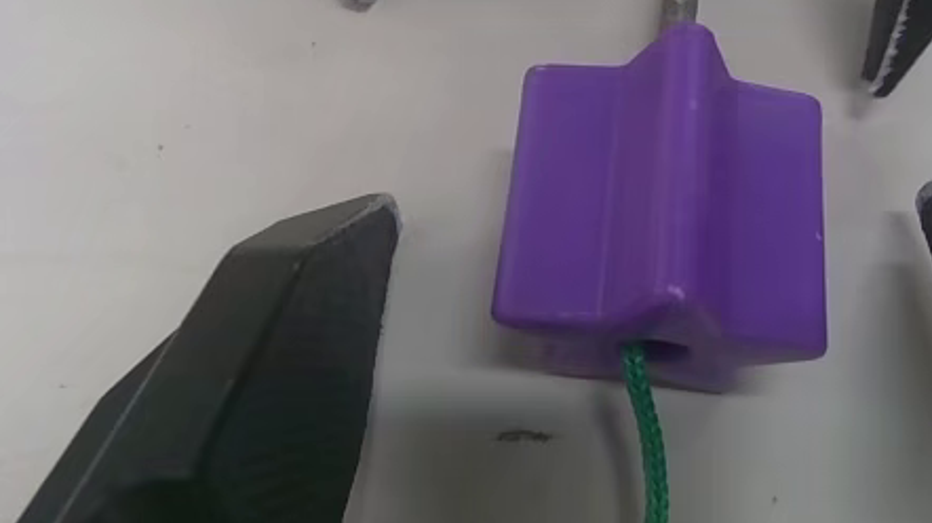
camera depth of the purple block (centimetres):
7.4
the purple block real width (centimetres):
3.1
